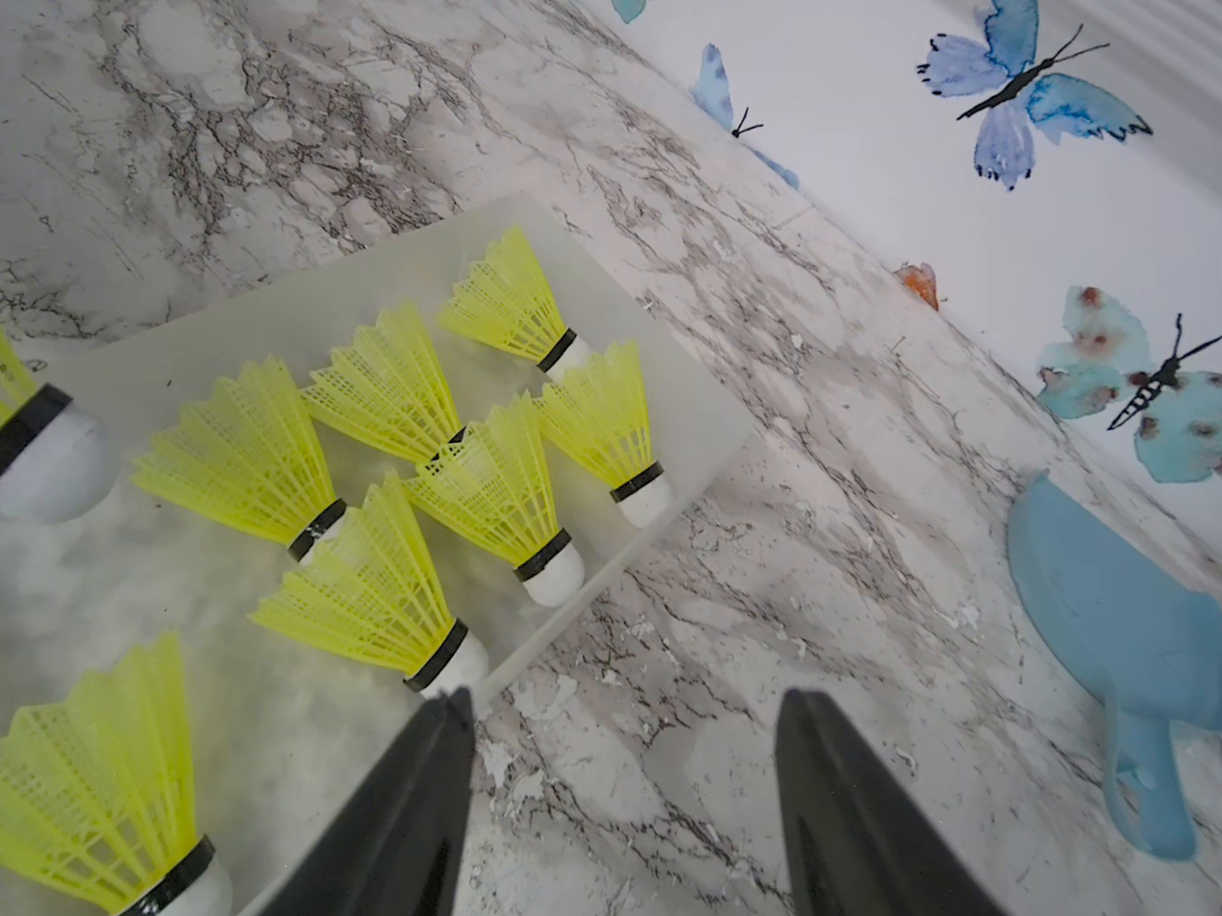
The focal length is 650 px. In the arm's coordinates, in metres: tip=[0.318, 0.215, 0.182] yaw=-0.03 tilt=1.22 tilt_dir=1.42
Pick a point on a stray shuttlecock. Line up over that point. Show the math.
Stray shuttlecock: pixel (594, 407)
Spot straight below the gripper: (454, 876)
Offset right in the picture ≈ 0.028 m
Offset up in the picture ≈ 0.153 m
Picture right, in the arm's axes = (cos(yaw), sin(yaw)) = (cos(-0.03), sin(-0.03)) = (1.000, -0.030)
Picture up, in the arm's axes = (-sin(yaw), cos(yaw)) = (0.030, 1.000)
Move = offset right * picture right + offset up * picture up = 0.028 * (1.000, -0.030) + 0.153 * (0.030, 1.000) = (0.033, 0.152) m
Goal = tip + move = (0.318, 0.215) + (0.033, 0.152) = (0.351, 0.367) m
Distance to move = sqrt(0.033^2 + 0.152^2) = 0.156 m
Lined up already (within 0.02 m)? 0.156 >= 0.02, so no
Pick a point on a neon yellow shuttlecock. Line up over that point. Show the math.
Neon yellow shuttlecock: pixel (363, 606)
Spot straight below the gripper: (454, 876)
Offset right in the picture ≈ -0.046 m
Offset up in the picture ≈ 0.058 m
Picture right, in the arm's axes = (cos(yaw), sin(yaw)) = (cos(-0.03), sin(-0.03)) = (1.000, -0.030)
Picture up, in the arm's axes = (-sin(yaw), cos(yaw)) = (0.030, 1.000)
Move = offset right * picture right + offset up * picture up = -0.046 * (1.000, -0.030) + 0.058 * (0.030, 1.000) = (-0.044, 0.059) m
Goal = tip + move = (0.318, 0.215) + (-0.044, 0.059) = (0.274, 0.274) m
Distance to move = sqrt((-0.044)^2 + 0.059^2) = 0.074 m
Lined up already (within 0.02 m)? 0.074 >= 0.02, so no
